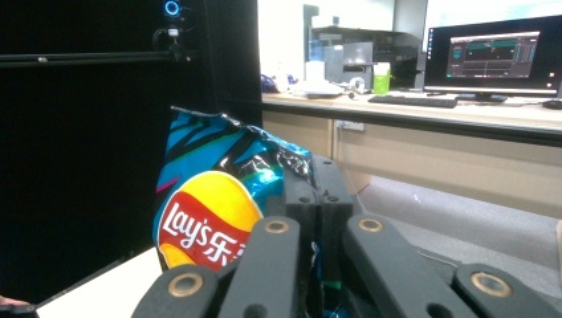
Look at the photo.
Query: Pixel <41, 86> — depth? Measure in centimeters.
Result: about 99.2 centimeters
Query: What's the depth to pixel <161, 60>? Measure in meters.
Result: about 1.266 meters
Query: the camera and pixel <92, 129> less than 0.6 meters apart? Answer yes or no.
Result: no
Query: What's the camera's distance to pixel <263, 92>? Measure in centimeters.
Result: about 197.6 centimeters
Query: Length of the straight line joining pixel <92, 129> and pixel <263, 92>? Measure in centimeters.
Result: about 110.5 centimeters
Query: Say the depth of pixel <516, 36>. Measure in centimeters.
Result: about 135.5 centimeters
